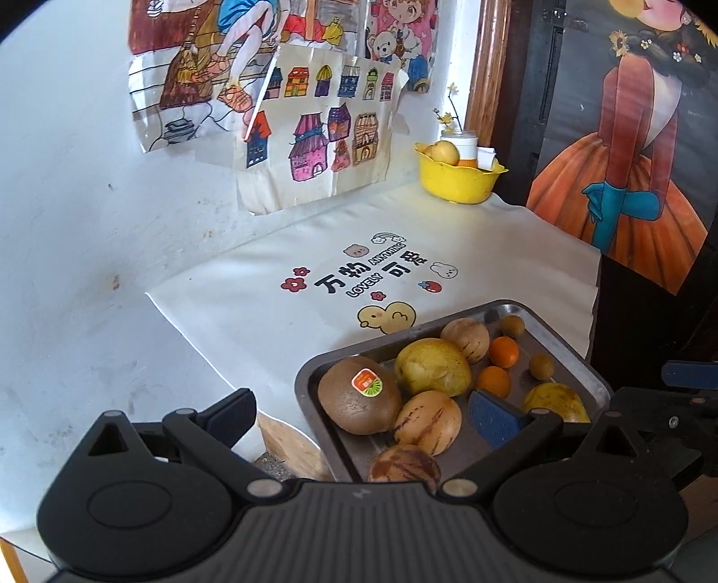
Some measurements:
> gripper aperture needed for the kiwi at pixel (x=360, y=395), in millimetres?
The true width of the kiwi at pixel (x=360, y=395) is 63 mm.
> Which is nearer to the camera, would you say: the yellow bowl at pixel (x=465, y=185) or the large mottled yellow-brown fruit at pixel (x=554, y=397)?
Comparing the yellow bowl at pixel (x=465, y=185) and the large mottled yellow-brown fruit at pixel (x=554, y=397), the smaller distance from the camera belongs to the large mottled yellow-brown fruit.
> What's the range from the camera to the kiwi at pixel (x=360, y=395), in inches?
Along the camera's viewing axis, the kiwi at pixel (x=360, y=395) is 9.2 in out.
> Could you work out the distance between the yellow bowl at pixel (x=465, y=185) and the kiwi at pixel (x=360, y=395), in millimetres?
Between the yellow bowl at pixel (x=465, y=185) and the kiwi at pixel (x=360, y=395), the distance is 564 mm.
